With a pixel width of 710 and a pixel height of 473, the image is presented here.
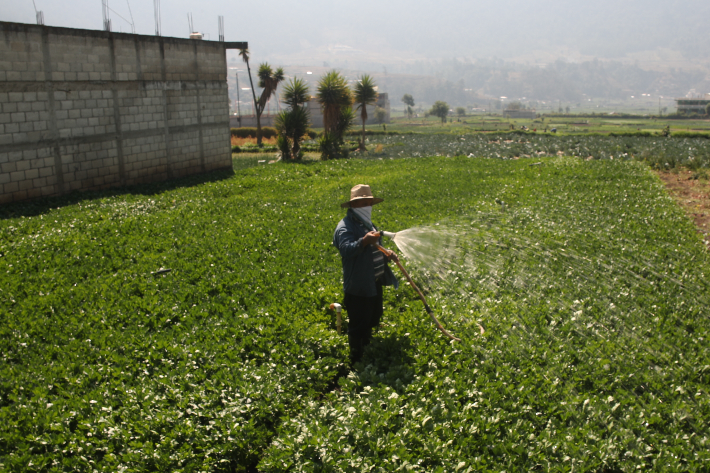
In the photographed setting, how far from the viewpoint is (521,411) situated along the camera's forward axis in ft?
20.3

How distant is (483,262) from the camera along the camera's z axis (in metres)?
12.0

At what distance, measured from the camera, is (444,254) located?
12.6 metres

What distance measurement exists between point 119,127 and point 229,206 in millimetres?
7949

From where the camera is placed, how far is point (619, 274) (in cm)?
1107

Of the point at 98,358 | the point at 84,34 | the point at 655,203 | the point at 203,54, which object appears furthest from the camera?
the point at 203,54

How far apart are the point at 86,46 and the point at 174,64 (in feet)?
17.0

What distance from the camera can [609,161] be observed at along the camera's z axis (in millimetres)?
30856

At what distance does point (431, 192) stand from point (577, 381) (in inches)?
544

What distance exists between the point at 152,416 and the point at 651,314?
758 cm

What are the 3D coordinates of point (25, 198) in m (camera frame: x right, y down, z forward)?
(-10.67, -1.20, 19.25)

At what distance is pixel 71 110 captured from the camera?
20888 millimetres

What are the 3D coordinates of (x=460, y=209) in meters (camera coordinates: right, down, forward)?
(3.17, -0.81, 17.26)

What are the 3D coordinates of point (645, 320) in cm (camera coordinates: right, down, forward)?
(454, 132, 882)

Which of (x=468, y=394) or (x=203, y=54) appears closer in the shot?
(x=468, y=394)

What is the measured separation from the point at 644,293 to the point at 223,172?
22.1 m

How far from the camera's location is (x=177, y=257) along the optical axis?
12.2 m

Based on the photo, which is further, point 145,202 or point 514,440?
point 145,202

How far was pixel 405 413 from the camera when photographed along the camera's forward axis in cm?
634

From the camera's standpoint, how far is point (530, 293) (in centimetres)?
1001

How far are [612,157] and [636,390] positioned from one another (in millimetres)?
33588

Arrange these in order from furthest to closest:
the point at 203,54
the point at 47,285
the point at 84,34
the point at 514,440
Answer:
the point at 203,54
the point at 84,34
the point at 47,285
the point at 514,440

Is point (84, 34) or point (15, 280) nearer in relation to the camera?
point (15, 280)
